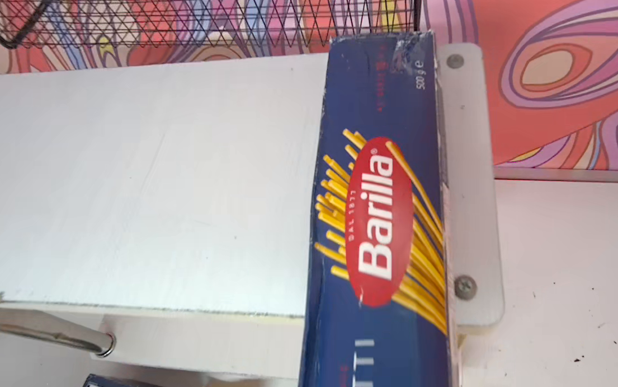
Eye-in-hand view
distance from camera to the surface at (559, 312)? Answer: 467 mm
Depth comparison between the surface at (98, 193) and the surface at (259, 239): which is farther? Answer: the surface at (98, 193)
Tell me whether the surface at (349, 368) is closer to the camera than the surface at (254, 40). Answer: yep
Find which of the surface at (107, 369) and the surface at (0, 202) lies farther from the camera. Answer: the surface at (107, 369)
